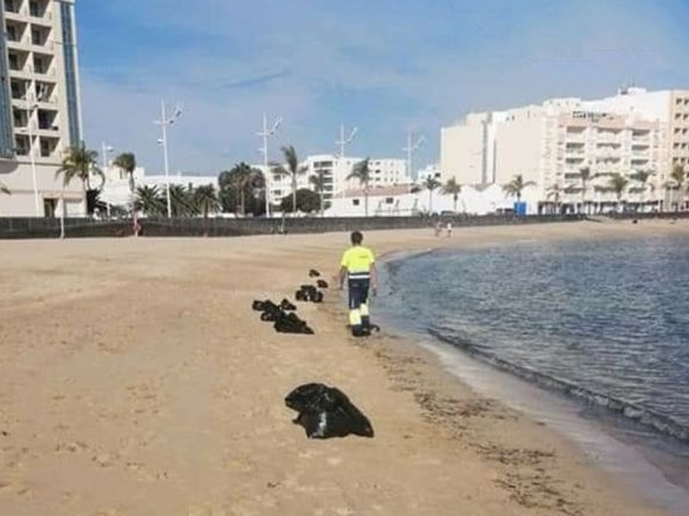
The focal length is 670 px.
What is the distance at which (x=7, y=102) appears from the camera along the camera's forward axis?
221 feet

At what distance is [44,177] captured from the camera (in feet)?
226

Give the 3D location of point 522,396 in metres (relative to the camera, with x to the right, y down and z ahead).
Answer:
(2.63, 2.06, 10.13)

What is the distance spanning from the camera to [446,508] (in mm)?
5519

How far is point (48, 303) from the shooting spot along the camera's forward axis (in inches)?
599

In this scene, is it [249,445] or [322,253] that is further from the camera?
[322,253]

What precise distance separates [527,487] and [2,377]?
6412 mm

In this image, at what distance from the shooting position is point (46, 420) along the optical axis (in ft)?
22.4

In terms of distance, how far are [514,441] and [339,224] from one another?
57803mm

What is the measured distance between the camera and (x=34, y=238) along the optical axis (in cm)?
3938

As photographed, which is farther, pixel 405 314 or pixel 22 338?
pixel 405 314

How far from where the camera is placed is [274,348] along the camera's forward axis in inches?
468

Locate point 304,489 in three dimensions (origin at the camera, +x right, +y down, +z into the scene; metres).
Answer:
(-0.34, 1.94, 5.61)

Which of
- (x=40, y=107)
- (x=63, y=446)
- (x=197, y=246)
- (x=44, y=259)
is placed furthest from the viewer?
(x=40, y=107)

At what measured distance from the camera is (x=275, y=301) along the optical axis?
19.1 meters

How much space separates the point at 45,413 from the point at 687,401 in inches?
347

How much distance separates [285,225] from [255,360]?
48356 mm

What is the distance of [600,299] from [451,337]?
10.5 meters

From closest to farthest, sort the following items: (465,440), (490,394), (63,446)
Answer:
(63,446) → (465,440) → (490,394)

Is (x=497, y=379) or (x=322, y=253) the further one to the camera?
(x=322, y=253)

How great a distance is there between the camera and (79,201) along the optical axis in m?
71.9

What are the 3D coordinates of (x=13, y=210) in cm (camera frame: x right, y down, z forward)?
(-3301, -474, 6536)

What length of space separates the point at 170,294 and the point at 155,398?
10.7m
